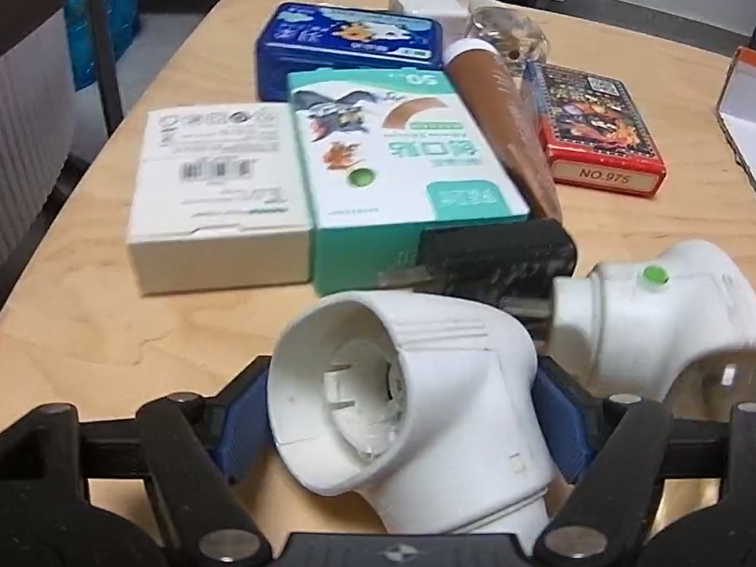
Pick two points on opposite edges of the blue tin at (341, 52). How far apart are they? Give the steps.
Physical span ≈ 8.9 cm
Endpoints: (255, 52), (443, 52)
Apparent span = 443 - 255 = 188 px
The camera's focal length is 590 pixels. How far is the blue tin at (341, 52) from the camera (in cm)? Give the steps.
Distance from the camera = focal length · physical span / apparent span = 590 · 8.9 / 188 = 27.9 cm
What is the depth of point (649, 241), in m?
0.235
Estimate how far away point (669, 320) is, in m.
0.144
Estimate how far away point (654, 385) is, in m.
0.140
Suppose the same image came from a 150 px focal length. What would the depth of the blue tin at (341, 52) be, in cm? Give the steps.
Distance from the camera = focal length · physical span / apparent span = 150 · 8.9 / 188 = 7.1 cm
